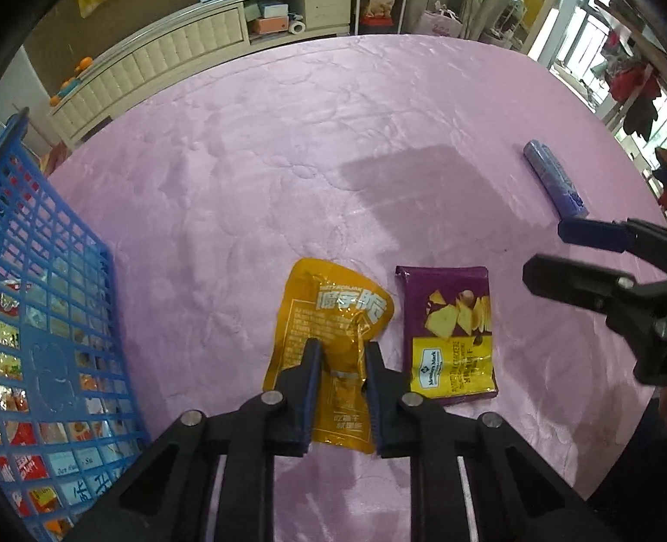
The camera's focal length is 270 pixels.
| closer one (the spot at (405, 445), the spot at (468, 139)) | spot at (405, 445) |
| can see the orange snack pouch | Y. |
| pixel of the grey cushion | Not in frame. |
